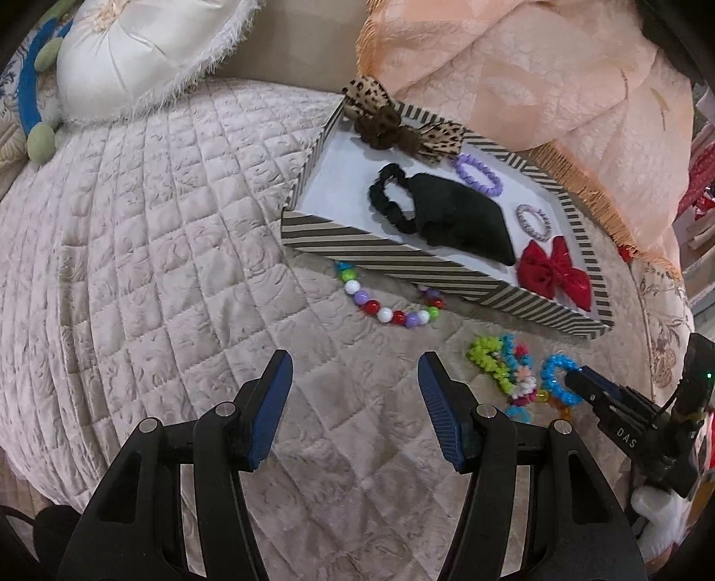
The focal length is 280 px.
farther one between the black pouch near column 460, row 224 and point column 184, row 354 ... the black pouch near column 460, row 224
the leopard-print bow near column 393, row 121 distance to camera ... 21.8 cm
depth of the red bow near column 554, row 273 ... 21.4 cm
the bedspread near column 157, row 268 depth estimate ... 15.5 cm
viewer distance to the striped box near column 380, row 255 ... 16.5 cm
viewer distance to point column 480, row 397 ... 16.9 cm
lens-to-point column 178, row 188 distance ... 19.0 cm
